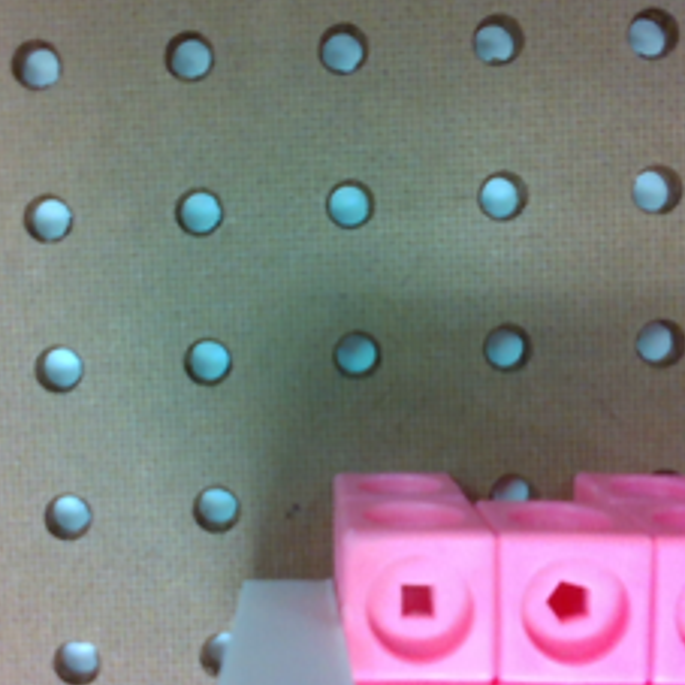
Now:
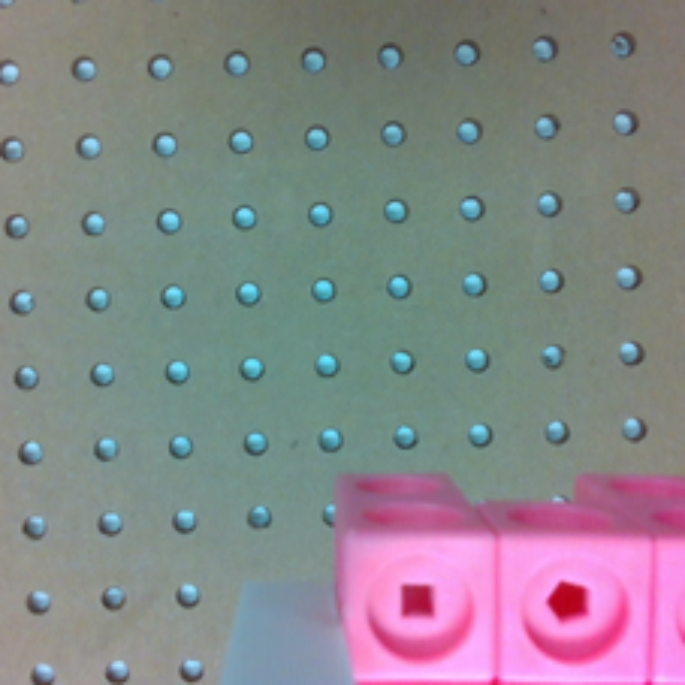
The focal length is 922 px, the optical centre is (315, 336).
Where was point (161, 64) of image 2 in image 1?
out of view
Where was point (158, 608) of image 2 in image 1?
out of view
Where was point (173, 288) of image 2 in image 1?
[50, 201]
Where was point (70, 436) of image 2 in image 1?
out of view
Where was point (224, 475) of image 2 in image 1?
[154, 571]
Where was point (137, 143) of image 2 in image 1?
out of view
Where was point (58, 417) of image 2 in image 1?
out of view
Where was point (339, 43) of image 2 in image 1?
out of view
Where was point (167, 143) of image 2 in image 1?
out of view
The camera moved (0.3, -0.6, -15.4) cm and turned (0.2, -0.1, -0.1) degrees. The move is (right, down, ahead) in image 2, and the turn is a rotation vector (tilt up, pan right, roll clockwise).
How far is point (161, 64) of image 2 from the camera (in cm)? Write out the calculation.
In image 1: out of view, so can't triangulate
Depth by eye ≈ 30.9 cm
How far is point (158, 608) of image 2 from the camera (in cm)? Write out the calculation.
In image 1: out of view, so can't triangulate
Depth by eye ≈ 31.5 cm
